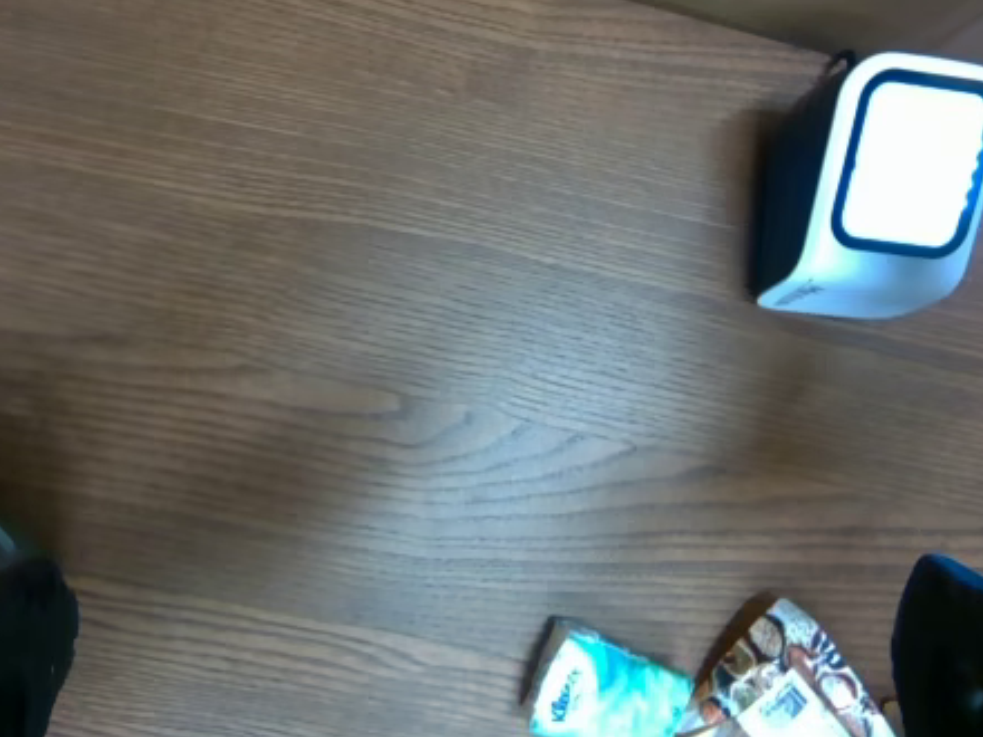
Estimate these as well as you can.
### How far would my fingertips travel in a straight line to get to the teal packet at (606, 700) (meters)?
0.310

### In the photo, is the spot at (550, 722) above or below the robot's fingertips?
below

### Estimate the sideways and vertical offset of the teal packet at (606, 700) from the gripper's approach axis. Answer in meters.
right 0.081, down 0.243

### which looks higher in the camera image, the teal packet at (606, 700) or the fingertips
the fingertips

